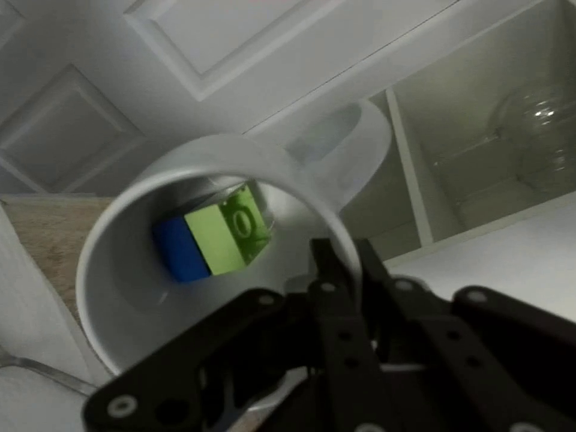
1. In top-left-origin pixel coordinates, would checking whether the y of the handle is below the y of the green block @ (226, 225) numerically return true?
No
2. The handle would end up on which side, right or left, if the picture were turned through 360°?
Left
3. To slide the handle to the nearest side edge of the photo, which way should it move, left or right?
Left
4. Which side of the frame, right or left, holds the blue block @ (173, 237)?
Left
